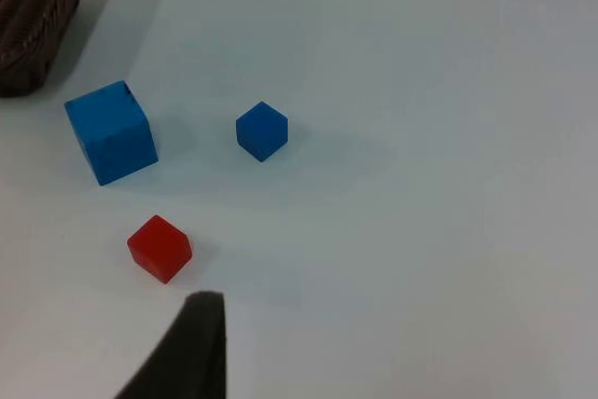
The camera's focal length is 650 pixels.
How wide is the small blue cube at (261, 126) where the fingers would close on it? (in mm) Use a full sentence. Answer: The small blue cube at (261, 126) has a width of 39mm.
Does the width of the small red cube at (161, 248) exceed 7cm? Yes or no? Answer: no
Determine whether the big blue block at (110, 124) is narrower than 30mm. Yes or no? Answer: no
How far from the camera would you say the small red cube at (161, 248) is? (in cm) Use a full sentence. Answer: The camera is separated from the small red cube at (161, 248) by 43.1cm.
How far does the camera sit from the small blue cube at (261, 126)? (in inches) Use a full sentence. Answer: In this image, the depth of the small blue cube at (261, 126) is roughly 19.5in.
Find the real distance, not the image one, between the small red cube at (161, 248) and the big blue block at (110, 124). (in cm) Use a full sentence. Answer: The vector from the small red cube at (161, 248) to the big blue block at (110, 124) has a length of 10.3cm.
